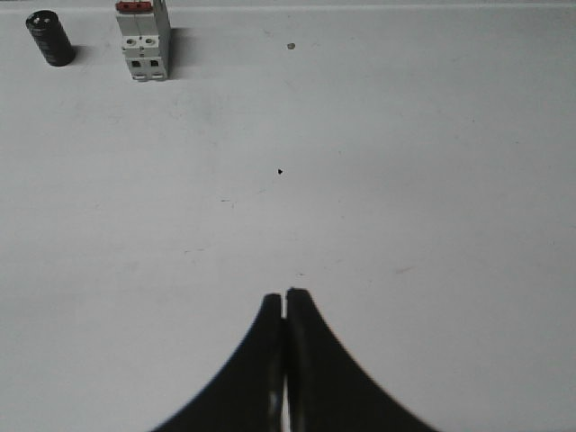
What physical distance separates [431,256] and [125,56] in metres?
0.333

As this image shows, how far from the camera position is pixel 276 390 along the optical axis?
0.074 meters

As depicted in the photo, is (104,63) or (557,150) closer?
(557,150)

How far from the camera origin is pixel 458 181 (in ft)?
1.325

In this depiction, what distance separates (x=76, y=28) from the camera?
49.1cm

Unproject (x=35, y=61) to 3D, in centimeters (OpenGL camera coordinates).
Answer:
(-25.8, 14.9, -46.3)

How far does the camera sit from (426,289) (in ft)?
1.146

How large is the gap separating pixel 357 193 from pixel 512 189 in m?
0.140

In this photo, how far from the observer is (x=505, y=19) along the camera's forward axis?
525mm

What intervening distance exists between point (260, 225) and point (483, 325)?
0.189 metres

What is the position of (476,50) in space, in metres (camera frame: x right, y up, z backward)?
(0.212, 0.171, -0.495)

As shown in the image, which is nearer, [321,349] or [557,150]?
[321,349]

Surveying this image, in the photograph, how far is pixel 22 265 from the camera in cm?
35.0

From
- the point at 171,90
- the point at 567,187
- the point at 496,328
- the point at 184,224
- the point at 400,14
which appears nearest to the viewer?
the point at 496,328

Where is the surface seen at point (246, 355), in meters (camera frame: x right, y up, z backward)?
(-0.007, -0.028, -0.082)

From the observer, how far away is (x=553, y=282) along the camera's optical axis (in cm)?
35.5

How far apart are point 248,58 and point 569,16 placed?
1.274 ft

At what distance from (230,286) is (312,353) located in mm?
270

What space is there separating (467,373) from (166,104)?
1.152 feet

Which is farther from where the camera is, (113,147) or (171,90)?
(171,90)

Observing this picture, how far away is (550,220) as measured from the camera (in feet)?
1.264

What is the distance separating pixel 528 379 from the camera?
1.038ft

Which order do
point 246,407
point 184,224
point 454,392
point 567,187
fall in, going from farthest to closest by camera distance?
1. point 567,187
2. point 184,224
3. point 454,392
4. point 246,407
